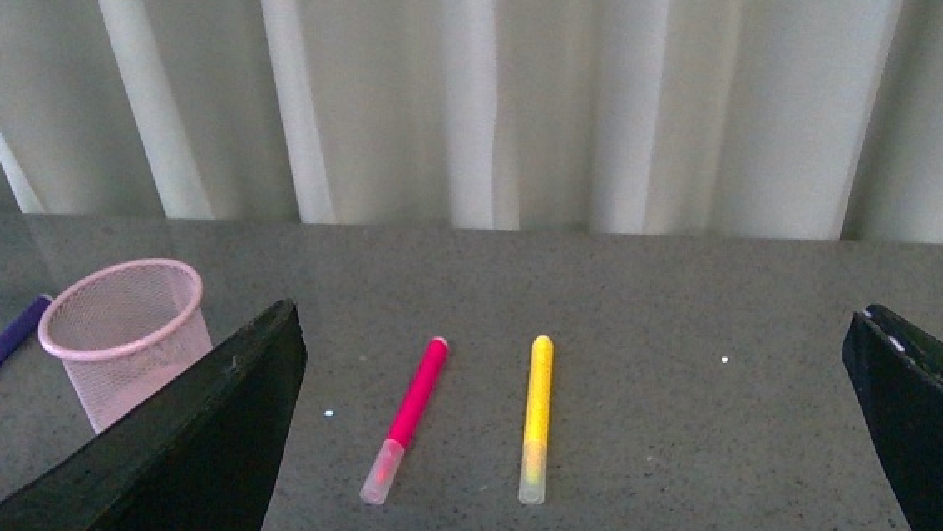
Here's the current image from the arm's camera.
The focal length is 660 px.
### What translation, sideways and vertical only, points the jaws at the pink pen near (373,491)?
left 90 millimetres and down 293 millimetres

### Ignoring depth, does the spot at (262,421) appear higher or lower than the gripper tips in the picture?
lower

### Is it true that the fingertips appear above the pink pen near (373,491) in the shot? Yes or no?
yes

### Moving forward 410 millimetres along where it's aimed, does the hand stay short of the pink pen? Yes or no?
no

